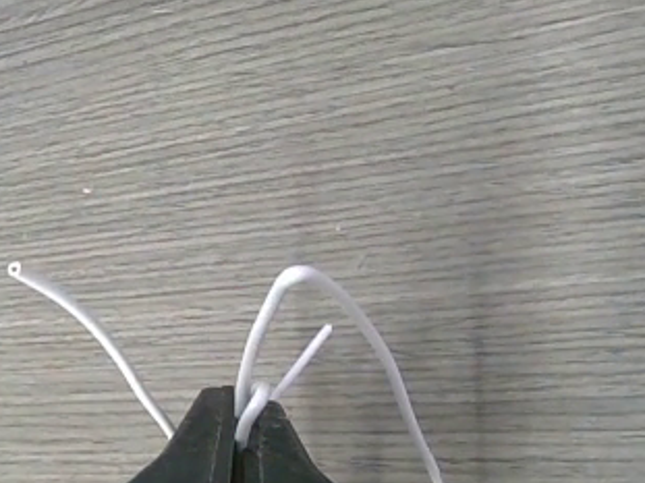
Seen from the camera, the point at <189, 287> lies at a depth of 19.7cm.
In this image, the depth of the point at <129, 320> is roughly 20.2cm.
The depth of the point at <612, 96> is 17.1cm.
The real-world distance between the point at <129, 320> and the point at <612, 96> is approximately 12.1cm.
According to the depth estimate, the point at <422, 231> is 18.0cm from the camera.
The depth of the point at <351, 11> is 19.1cm.
